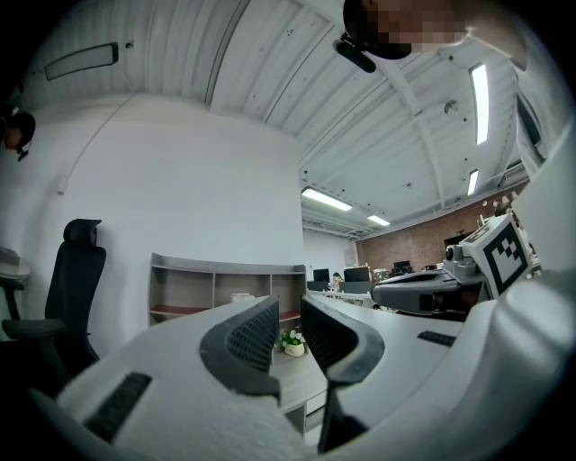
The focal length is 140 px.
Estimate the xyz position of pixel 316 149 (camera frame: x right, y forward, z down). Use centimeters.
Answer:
(40.1, 175.7, -115.4)

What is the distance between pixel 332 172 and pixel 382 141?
3.063ft

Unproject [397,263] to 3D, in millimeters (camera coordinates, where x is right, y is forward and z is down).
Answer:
(3757, 3894, 1158)

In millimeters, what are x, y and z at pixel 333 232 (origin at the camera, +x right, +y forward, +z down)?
(1555, 4551, 102)

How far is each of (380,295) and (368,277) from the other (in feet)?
9.049

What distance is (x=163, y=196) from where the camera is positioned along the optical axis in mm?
643

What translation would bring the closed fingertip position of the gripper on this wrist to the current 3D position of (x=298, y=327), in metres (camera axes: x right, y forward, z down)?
(0.061, 0.699, 0.610)

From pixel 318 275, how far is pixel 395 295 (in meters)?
3.616

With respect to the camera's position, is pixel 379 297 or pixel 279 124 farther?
pixel 279 124

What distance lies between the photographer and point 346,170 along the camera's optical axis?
215.6 cm

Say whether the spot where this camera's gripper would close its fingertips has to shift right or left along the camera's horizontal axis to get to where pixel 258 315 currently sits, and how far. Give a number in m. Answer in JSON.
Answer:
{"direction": "left", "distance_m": 0.027}

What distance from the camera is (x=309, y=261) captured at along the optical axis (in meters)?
4.032

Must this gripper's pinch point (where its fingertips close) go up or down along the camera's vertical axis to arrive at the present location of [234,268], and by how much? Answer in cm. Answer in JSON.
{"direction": "down", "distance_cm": 17.6}

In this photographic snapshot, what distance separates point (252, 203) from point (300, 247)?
49.9 cm

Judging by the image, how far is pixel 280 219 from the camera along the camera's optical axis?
1051mm

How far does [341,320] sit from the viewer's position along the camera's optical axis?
0.063 m

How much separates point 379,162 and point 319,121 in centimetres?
129.6

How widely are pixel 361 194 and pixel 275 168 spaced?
2.487 m

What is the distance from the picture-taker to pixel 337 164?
6.641 ft

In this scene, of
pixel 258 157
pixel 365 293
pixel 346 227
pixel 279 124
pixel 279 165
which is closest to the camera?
pixel 258 157

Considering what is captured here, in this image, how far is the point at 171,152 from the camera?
2.350ft

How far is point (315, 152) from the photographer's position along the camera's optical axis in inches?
71.57

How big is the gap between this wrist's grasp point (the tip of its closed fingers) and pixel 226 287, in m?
0.760

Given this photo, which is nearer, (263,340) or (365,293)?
(263,340)

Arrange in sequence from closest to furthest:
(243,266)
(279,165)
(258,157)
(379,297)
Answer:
1. (379,297)
2. (243,266)
3. (258,157)
4. (279,165)

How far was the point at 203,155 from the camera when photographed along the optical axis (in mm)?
849
